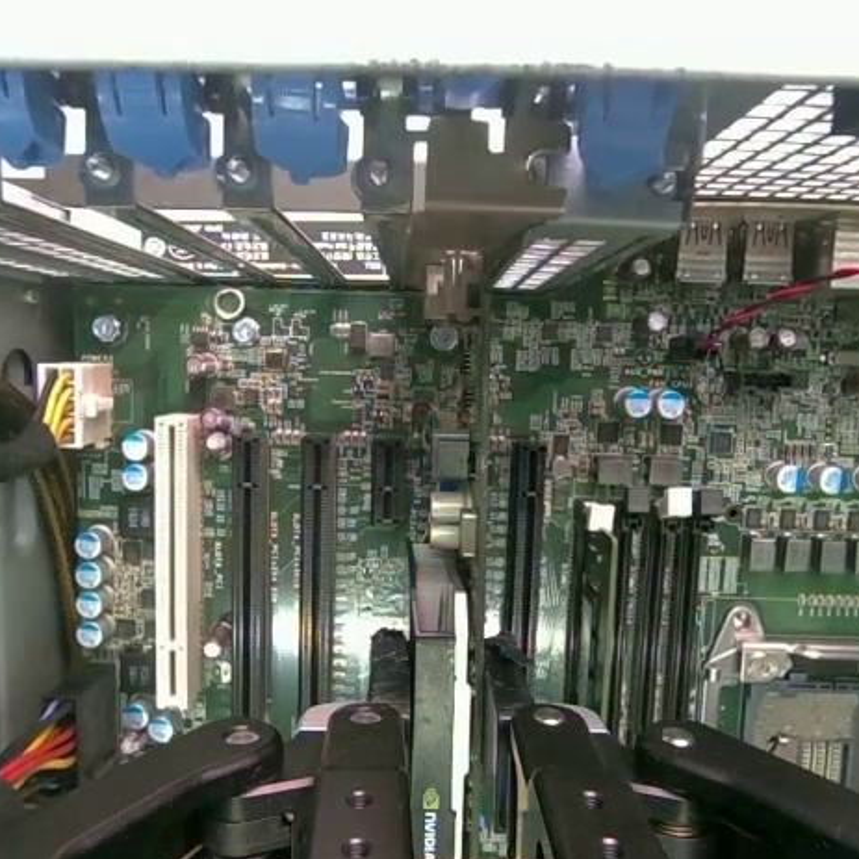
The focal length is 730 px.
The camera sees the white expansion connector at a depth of 21 cm.
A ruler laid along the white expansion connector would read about 9 cm.
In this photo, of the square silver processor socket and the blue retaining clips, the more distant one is the square silver processor socket.
